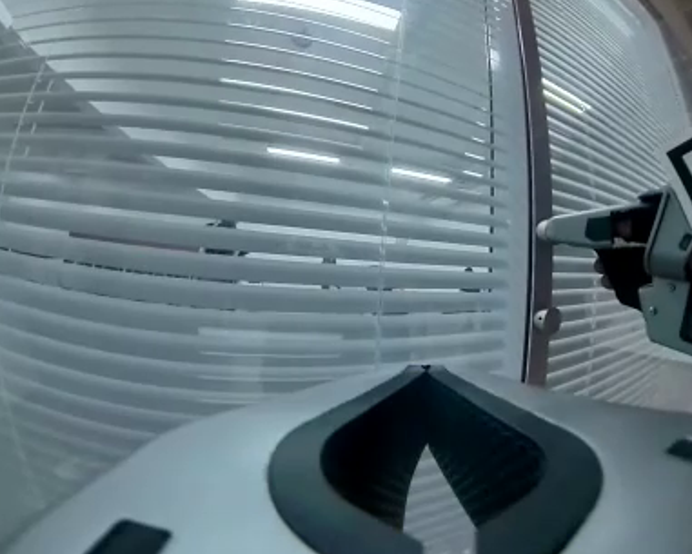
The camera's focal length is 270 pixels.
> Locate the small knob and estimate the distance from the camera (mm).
[547, 318], 245mm
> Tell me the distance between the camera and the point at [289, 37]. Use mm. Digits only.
209
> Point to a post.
[534, 140]
